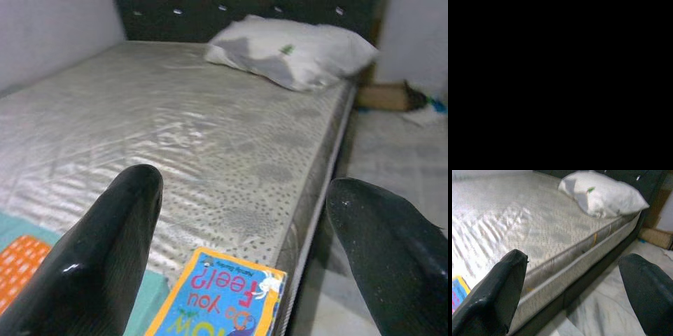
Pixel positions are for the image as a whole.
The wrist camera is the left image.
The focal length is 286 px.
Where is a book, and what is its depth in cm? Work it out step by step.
Location: (225, 294)
Edges: (171, 290), (273, 320)
Size in the image = sqrt((273 - 171)^2 + (320 - 290)^2) = 106 px
Physical size ≈ 17.0 cm
Distance from the camera = focal length * physical size / size in the image = 286 * 17.0 / 106 = 45.9 cm
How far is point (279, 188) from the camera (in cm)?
64.2
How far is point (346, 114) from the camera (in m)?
0.98
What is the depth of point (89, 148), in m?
0.84
